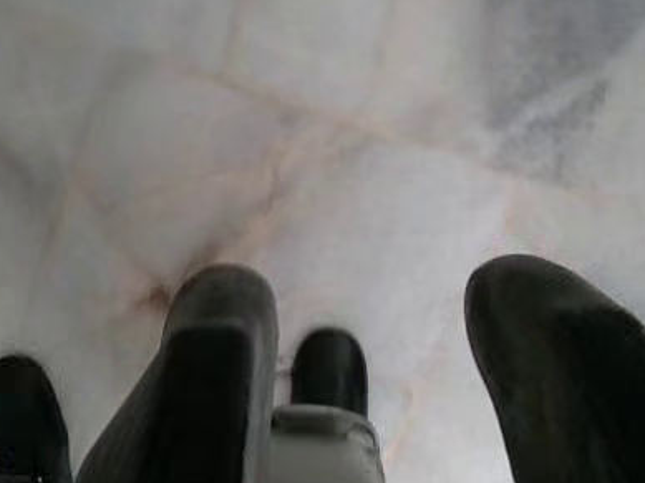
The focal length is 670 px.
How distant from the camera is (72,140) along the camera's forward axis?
642 millimetres

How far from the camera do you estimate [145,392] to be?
0.07 metres

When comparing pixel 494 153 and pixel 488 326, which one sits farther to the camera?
pixel 494 153

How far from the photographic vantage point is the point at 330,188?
649 mm

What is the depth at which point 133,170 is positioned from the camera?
64.3 cm

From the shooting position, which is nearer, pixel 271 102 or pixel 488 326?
pixel 488 326

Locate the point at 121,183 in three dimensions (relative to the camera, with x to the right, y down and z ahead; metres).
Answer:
(-0.198, -0.057, 0.642)

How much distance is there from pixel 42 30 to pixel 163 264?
0.27m

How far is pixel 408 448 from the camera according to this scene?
63.7 cm

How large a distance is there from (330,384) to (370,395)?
53 millimetres

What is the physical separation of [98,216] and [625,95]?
0.53 metres

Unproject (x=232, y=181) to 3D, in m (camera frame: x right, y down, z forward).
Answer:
(-0.088, -0.058, 0.646)

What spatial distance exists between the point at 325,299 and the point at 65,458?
29.1 cm

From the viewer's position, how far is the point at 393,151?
0.65 m

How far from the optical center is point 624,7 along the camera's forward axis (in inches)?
26.24

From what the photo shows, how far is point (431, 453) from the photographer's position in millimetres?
637

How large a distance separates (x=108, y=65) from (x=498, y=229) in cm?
41.4

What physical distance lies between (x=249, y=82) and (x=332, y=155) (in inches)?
4.29

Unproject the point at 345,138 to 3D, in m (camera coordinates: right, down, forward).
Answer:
(0.022, -0.100, 0.652)

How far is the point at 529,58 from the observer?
661mm

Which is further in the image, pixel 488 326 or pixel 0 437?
pixel 0 437
